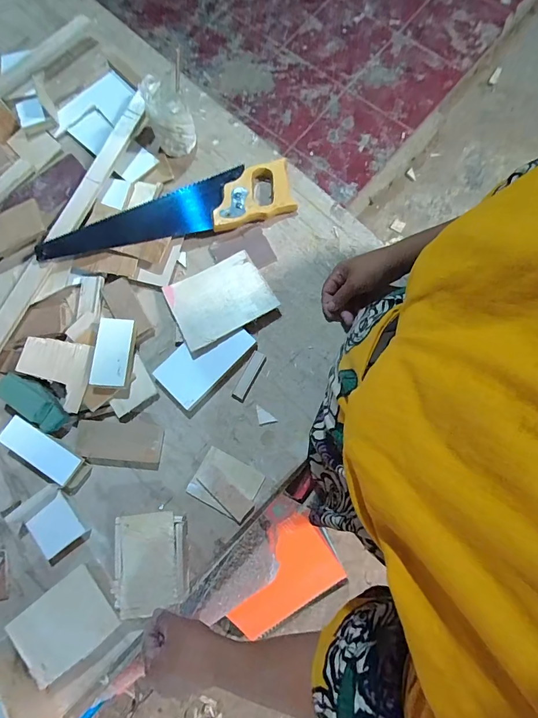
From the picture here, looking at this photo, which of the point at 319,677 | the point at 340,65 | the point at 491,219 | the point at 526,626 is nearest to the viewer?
the point at 526,626

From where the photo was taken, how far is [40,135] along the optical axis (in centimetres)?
64.2

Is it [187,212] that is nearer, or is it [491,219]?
[491,219]

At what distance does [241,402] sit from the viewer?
1.814 ft

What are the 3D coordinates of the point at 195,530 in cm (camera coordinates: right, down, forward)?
(-10.2, 23.9, 51.8)

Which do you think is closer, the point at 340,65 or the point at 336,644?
the point at 336,644

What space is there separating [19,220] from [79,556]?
511 millimetres

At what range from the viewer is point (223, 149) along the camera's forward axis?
25.33 inches

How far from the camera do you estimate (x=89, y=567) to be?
48.8 cm

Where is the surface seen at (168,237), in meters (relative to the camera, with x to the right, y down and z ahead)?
(-0.157, -0.189, 0.577)

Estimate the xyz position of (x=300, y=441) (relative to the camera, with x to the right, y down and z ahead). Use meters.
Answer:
(0.046, 0.119, 0.537)

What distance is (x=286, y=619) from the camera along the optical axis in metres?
1.07

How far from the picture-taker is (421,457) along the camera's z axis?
218mm

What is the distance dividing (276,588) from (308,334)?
0.89 m

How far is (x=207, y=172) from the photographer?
0.64 metres

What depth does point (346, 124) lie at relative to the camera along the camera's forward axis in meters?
1.28

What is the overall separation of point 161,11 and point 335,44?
0.67 m

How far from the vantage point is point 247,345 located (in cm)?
55.3

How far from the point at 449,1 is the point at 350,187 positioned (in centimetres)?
81.9

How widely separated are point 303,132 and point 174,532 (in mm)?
1329

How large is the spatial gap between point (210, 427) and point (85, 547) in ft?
0.78

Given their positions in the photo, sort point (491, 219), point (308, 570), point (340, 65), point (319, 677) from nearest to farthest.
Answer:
point (491, 219), point (319, 677), point (308, 570), point (340, 65)

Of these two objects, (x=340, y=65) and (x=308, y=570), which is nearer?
(x=308, y=570)
